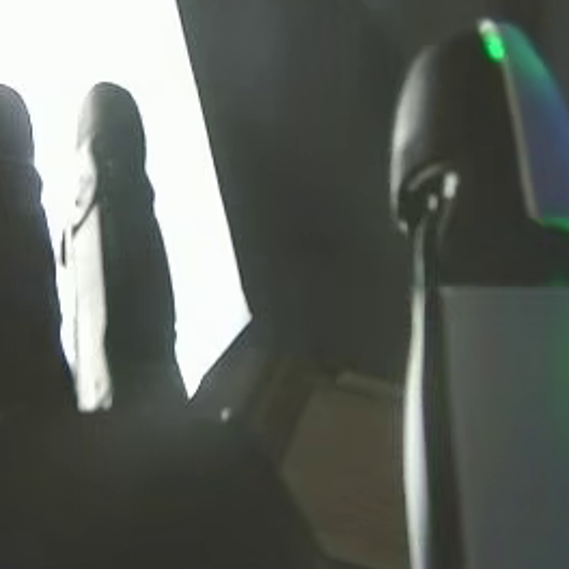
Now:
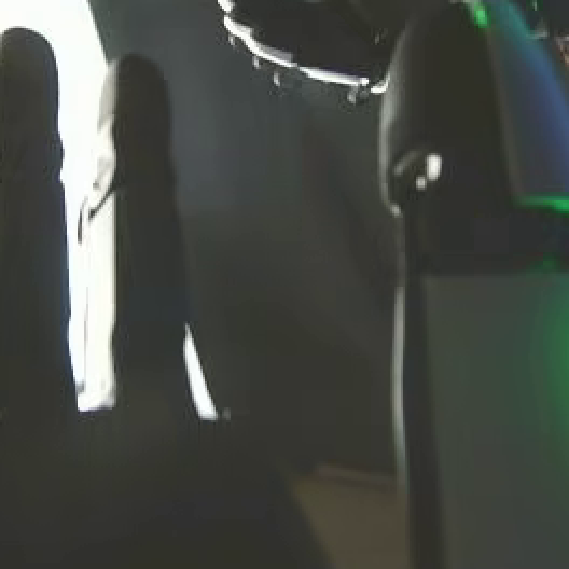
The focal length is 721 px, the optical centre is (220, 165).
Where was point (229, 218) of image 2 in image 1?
[271, 121]
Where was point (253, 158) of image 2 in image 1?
[301, 59]
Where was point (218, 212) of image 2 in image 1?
[261, 113]
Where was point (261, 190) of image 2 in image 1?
[307, 94]
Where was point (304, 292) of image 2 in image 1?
[341, 201]
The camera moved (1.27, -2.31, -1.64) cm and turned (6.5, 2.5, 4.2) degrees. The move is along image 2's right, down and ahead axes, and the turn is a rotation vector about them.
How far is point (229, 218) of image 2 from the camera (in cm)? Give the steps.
Match in image 1: (271, 121)
Lens distortion: small
Without the rotation = (271, 121) rotated by (-6.5, -2.5, -4.2) degrees = (239, 200)
Shift in y = 200 − 218 = -18 px
Pixels from centre = 200 − 165 = 35 px
Depth = (focal length × move down − pixels from centre × move ahead) / shift = (721 × (-2.31) − 35 × (-1.64)) / (-18) = (-1665.51 − (-57.4)) / (-18) = -1608.11 / (-18) = 89.3 cm
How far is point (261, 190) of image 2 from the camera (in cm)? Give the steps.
Match in image 1: (307, 94)
Lens distortion: small
Without the rotation = (307, 94) rotated by (-6.5, -2.5, -4.2) degrees = (272, 171)
Shift in y = 171 − 190 = -19 px
Pixels from centre = 171 − 165 = 6 px
Depth = (focal length × move down − pixels from centre × move ahead) / shift = (721 × (-2.31) − 6 × (-1.64)) / (-19) = (-1665.51 − (-9.84)) / (-19) = -1655.67 / (-19) = 87.1 cm
